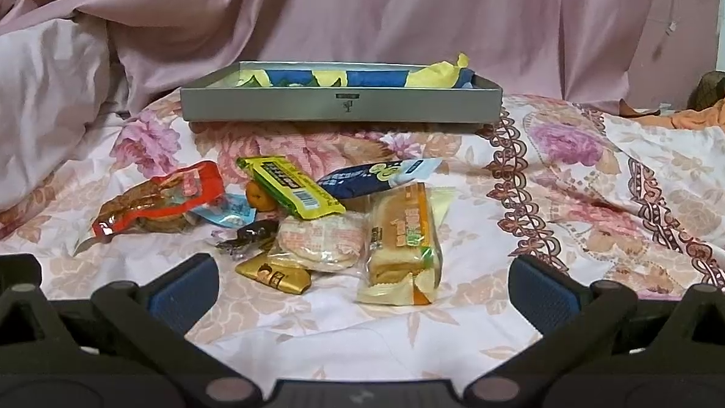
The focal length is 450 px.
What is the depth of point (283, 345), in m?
0.28
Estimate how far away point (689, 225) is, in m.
0.38
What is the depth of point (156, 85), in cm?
60.2
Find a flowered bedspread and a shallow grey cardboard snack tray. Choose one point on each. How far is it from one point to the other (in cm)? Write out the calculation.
Flowered bedspread: at (656, 211), depth ≈ 41.1 cm
Shallow grey cardboard snack tray: at (215, 98), depth ≈ 45.2 cm
Gap across the image ≈ 48.8 cm
Depth gap = 45.2 - 41.1 = 4.1 cm
Distance = √(gap across the image² + depth gap²) = √(48.8² + 4.1²) = 49.0 cm
